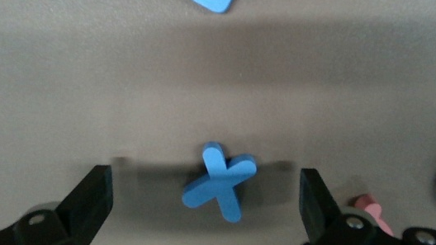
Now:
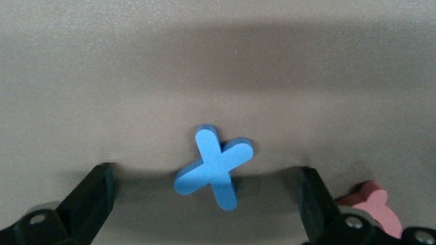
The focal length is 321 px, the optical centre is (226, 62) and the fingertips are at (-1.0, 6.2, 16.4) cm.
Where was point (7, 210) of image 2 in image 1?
[16, 204]
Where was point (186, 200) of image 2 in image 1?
[193, 211]
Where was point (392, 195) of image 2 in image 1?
[386, 208]
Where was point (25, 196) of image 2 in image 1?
[34, 192]
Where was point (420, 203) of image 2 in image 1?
[412, 216]
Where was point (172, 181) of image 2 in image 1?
[180, 194]
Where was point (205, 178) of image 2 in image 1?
[211, 192]
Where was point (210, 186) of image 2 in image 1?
[216, 200]
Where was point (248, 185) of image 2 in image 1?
[251, 194]
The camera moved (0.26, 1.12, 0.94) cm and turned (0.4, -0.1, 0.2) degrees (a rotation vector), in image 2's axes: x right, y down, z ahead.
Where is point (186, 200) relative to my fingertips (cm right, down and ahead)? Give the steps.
Match in image 1: (193, 211)
Lens distortion: small
Corrected for the turn = (193, 211) rotated by (-0.4, 0.1, -0.2) degrees = (194, 214)
Disparity in y = 214 - 200 = 14 px
Pixels from centre = 214 - 62 = 152 px
Depth = (focal length · move down - pixels from centre · move ahead) / disparity = (321 · 1.12 - 152 · 0.94) / 14 = (359.52 - 142.88) / 14 = 216.64 / 14 = 15.5 cm
Right of the camera = (x - centre x) · depth / focal length = (186 - 226) · 15.5 / 321 = -1.9 cm
Down from the camera = (y - centre y) · depth / focal length = (200 - 62) · 15.5 / 321 = 6.7 cm
Offset = (right, down, depth) - fingertips = (-1.9, 6.7, 15.5) - (-1.0, 6.2, 16.4) = (-0.9, 0.5, -0.9) cm
Would the fingertips close on that exact spot? yes
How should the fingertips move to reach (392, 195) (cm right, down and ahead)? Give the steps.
Match in image 1: (386, 208)
Lens distortion: small, but the point shifts too little to triangulate reliably
Depth ≈ 14.4 cm
Right of the camera = (x - centre x) · depth / focal length = (392 - 226) · 14.4 / 321 = 7.4 cm
Down from the camera = (y - centre y) · depth / focal length = (195 - 62) · 14.4 / 321 = 6.0 cm
Offset = (right, down, depth) - fingertips = (7.4, 6.0, 14.4) - (-1.0, 6.2, 16.4) = (8.4, -0.2, -2.0) cm
Would the fingertips close on that exact spot? no
